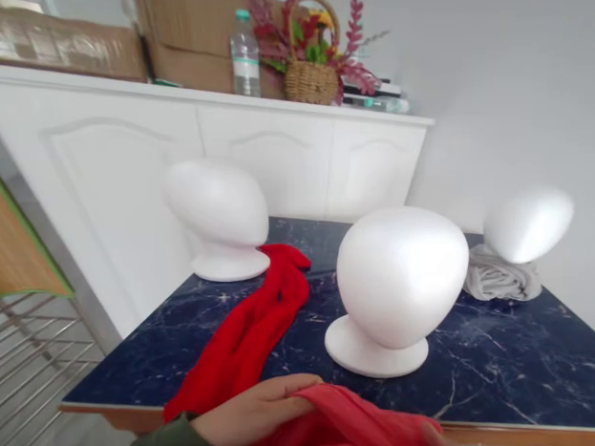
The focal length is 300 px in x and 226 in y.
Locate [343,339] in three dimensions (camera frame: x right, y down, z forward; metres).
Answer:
(0.065, 0.227, 0.405)

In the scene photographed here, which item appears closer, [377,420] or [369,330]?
[377,420]

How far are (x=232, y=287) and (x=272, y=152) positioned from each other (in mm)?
592

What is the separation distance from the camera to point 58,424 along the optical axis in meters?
1.093

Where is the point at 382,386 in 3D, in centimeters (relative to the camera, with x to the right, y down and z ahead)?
(11.1, 29.0, 34.4)

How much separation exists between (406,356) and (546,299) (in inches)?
18.12

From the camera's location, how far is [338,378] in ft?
1.198

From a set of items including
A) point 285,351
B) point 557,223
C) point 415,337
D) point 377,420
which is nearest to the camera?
point 377,420

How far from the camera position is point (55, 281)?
3.085 feet

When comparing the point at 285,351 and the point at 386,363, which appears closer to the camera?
the point at 386,363

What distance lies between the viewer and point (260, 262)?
0.666 m

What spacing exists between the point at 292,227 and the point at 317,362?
1.988ft

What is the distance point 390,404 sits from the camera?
313 mm

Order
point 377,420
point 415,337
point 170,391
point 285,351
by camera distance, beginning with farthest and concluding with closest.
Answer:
point 285,351
point 170,391
point 415,337
point 377,420

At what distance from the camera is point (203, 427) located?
0.210 metres

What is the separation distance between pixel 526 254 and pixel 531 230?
6.3 cm

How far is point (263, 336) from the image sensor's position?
0.441 metres

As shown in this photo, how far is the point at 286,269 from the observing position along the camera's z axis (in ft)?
2.188

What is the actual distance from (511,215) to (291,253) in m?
0.489

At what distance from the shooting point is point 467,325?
472 mm

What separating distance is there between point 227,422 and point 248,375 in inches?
6.65

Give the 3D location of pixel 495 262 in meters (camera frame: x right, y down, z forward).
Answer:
(0.426, 0.107, 0.582)
